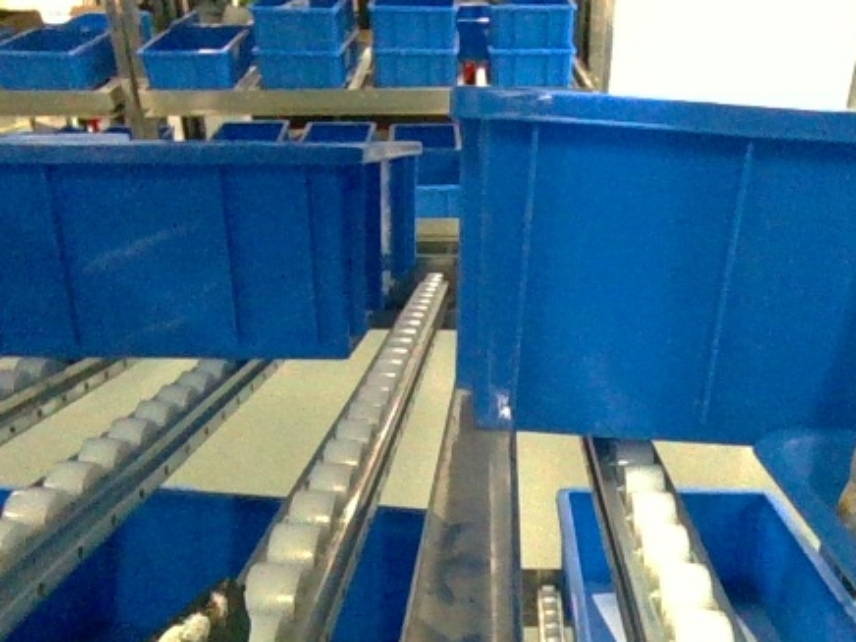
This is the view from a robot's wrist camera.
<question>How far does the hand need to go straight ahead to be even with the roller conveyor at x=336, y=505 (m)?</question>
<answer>Roughly 0.252 m</answer>
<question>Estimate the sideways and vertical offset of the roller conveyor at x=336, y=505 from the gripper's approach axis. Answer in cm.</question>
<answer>Left 9.7 cm; down 17.1 cm</answer>
